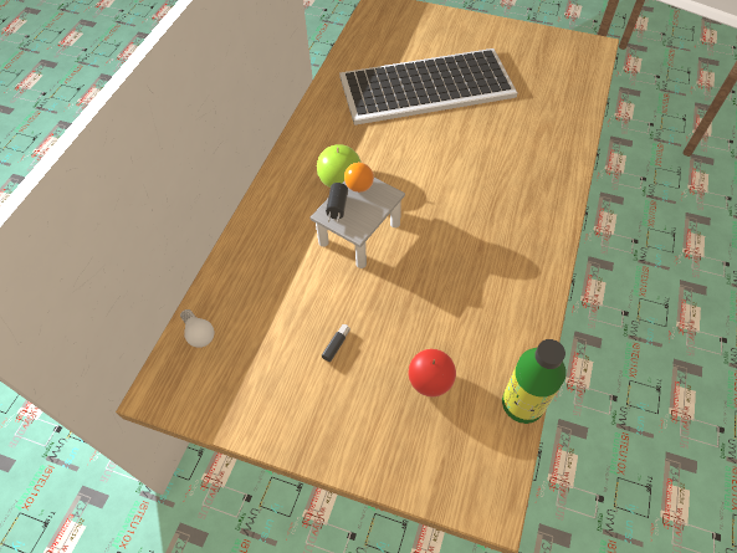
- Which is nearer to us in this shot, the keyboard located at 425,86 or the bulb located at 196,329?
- It's the bulb.
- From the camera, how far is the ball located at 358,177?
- I'd say 846 mm.
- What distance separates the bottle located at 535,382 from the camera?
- 662 mm or so.
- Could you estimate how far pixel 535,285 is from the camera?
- 867 mm from the camera.
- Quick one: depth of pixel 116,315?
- I'd estimate 995 mm.
